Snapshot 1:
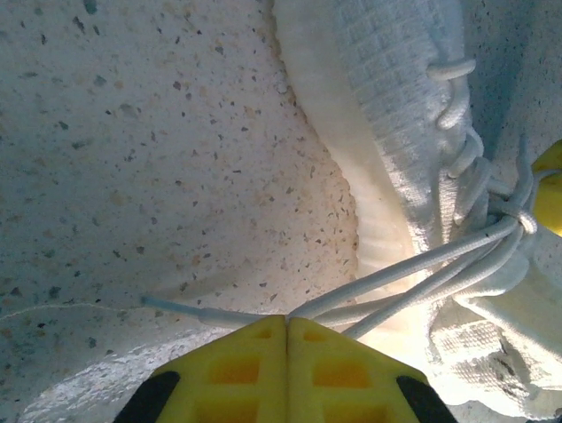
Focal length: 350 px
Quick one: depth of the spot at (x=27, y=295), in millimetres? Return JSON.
{"result_mm": 89}
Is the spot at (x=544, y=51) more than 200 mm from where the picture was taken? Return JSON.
{"result": true}
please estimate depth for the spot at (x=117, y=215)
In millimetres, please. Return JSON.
{"result_mm": 100}
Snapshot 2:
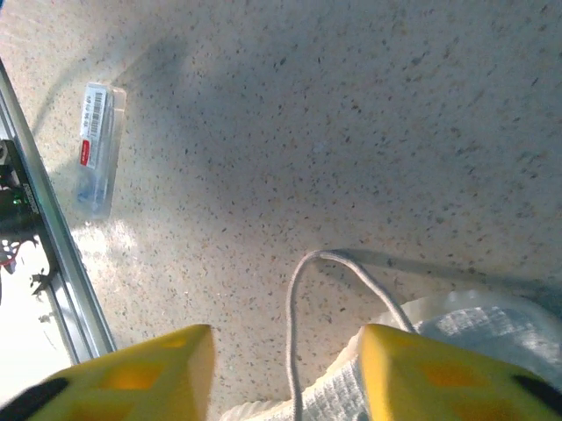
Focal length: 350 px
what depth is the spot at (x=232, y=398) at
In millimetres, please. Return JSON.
{"result_mm": 260}
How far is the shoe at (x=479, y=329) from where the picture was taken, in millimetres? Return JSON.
{"result_mm": 143}
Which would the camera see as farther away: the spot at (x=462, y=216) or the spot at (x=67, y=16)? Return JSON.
{"result": "spot at (x=67, y=16)"}
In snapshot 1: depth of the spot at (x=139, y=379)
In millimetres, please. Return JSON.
{"result_mm": 108}
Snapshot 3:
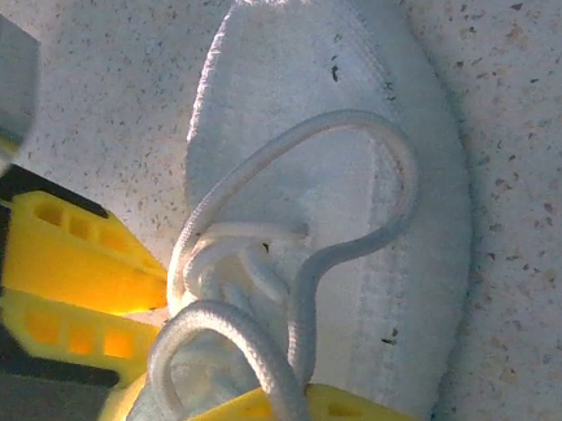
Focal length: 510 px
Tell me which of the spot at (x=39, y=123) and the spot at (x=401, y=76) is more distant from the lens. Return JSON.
{"result": "spot at (x=39, y=123)"}
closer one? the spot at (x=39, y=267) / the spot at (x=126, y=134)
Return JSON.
{"result": "spot at (x=39, y=267)"}
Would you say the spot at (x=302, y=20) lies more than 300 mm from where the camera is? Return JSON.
{"result": false}
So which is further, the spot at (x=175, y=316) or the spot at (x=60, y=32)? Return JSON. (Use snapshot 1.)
{"result": "spot at (x=175, y=316)"}
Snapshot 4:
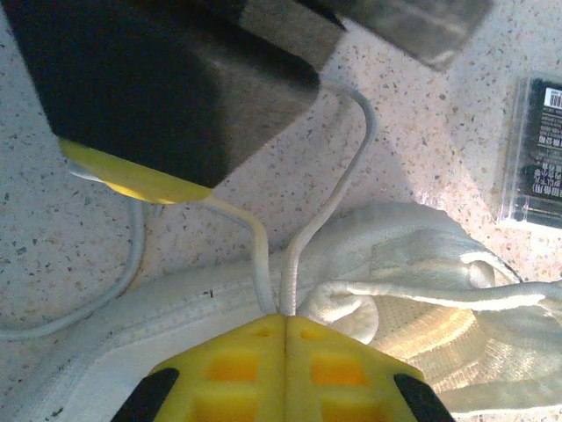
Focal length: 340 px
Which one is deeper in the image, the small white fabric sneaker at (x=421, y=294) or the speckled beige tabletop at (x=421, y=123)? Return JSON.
{"result": "speckled beige tabletop"}
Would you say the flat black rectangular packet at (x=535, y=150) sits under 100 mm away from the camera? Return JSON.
{"result": false}
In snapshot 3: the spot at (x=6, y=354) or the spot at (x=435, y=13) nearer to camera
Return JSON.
{"result": "spot at (x=6, y=354)"}
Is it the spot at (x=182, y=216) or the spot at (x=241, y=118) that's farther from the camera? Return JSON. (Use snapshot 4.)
{"result": "spot at (x=182, y=216)"}
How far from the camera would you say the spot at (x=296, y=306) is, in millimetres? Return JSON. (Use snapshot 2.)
{"result_mm": 228}
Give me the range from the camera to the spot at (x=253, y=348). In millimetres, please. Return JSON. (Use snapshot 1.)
{"result_mm": 73}
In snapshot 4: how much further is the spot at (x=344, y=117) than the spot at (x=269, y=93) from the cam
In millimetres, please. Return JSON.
{"result_mm": 123}
